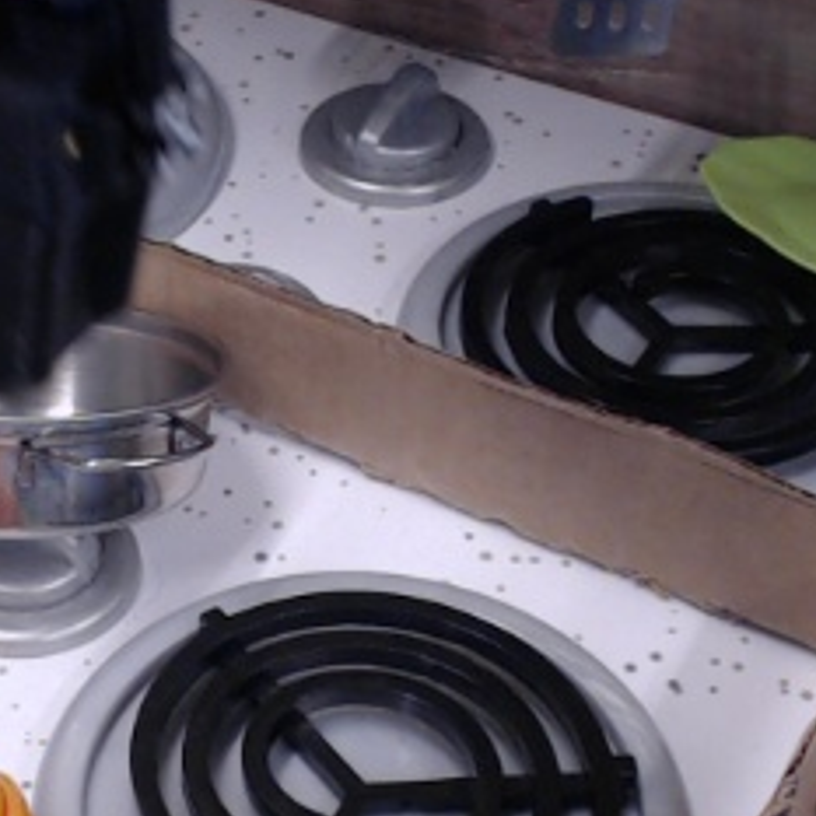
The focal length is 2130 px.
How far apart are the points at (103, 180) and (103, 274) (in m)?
0.028
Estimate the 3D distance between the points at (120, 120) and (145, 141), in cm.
0.4
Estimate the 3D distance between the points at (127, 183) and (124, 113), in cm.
2.8
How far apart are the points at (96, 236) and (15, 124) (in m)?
0.039
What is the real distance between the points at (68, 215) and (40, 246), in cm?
0.5
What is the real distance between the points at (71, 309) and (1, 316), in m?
0.016
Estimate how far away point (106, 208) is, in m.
0.292
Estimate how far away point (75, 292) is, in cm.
29.4
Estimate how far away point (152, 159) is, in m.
0.262
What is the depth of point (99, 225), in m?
0.294
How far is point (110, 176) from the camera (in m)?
0.274
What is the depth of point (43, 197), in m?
0.264
